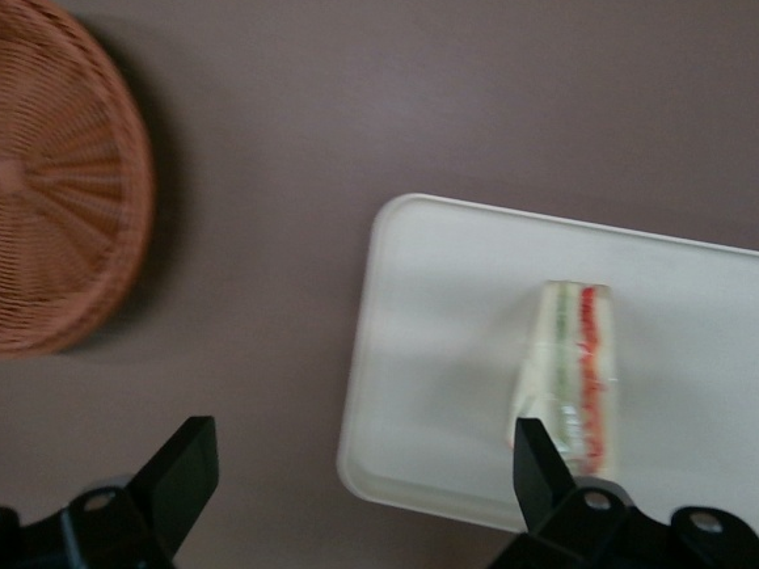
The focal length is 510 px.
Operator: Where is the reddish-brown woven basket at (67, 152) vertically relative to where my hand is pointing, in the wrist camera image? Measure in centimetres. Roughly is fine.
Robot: 10 up
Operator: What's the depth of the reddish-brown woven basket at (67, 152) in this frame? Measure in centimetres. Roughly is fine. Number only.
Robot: 41
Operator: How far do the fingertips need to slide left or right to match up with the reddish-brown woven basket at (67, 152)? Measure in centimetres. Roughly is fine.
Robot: 26 left
